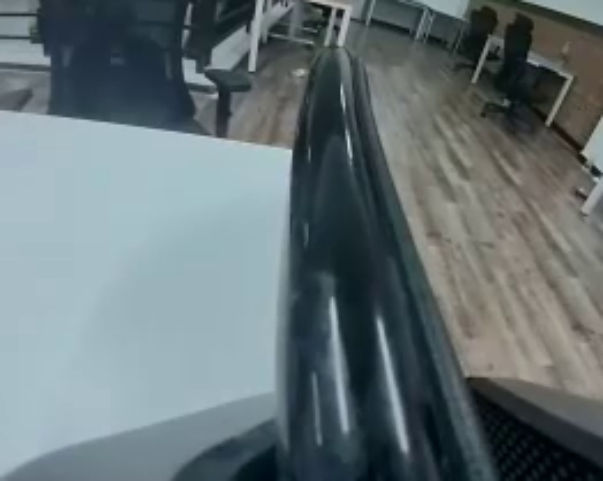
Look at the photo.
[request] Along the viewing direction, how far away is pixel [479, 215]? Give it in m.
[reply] The camera is 1.805 meters from pixel [479, 215].
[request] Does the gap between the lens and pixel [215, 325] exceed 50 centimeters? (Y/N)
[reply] N
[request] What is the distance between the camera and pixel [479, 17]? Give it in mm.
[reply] Around 4233 millimeters.
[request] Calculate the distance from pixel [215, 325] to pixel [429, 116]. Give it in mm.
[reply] I get 3109 millimeters.
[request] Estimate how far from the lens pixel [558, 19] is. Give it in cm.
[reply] Around 326.8 centimeters.
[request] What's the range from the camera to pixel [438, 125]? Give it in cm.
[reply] It's 274.3 centimeters away.
